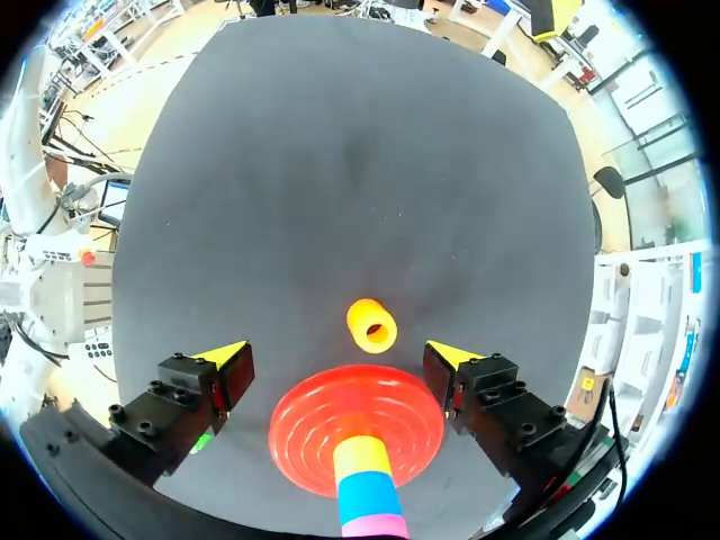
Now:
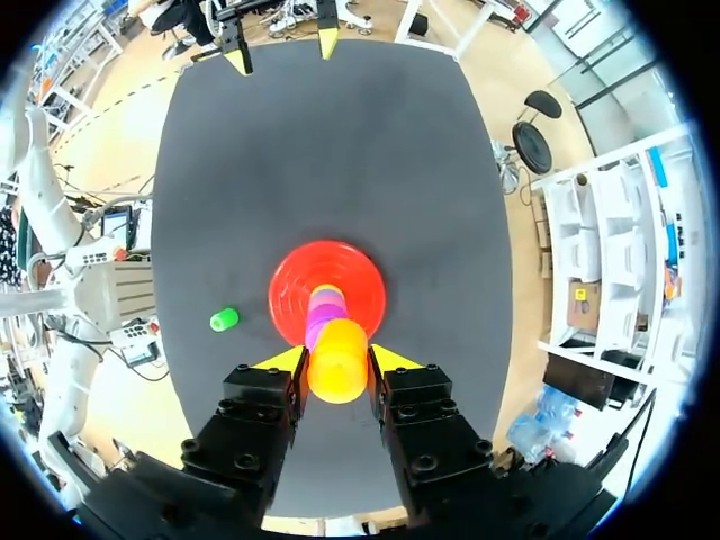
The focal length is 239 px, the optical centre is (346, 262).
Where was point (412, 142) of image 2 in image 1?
[536, 223]
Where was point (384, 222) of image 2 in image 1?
[475, 349]
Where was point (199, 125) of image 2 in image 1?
[216, 97]
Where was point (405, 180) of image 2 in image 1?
[518, 285]
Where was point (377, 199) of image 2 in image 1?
[477, 311]
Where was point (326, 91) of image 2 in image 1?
[432, 98]
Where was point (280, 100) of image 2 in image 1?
[356, 89]
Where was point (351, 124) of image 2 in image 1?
[465, 166]
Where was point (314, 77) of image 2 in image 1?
[414, 71]
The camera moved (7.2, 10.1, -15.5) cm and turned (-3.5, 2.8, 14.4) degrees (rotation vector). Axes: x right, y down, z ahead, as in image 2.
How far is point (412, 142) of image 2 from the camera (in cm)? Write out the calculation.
Same point in image 1: (536, 223)
Lens distortion: too large to triangulate
Depth by eye ≈ 36.5 cm
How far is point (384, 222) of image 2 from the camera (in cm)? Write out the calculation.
Same point in image 1: (475, 349)
Lens distortion: too large to triangulate
Depth by eye ≈ 36.0 cm
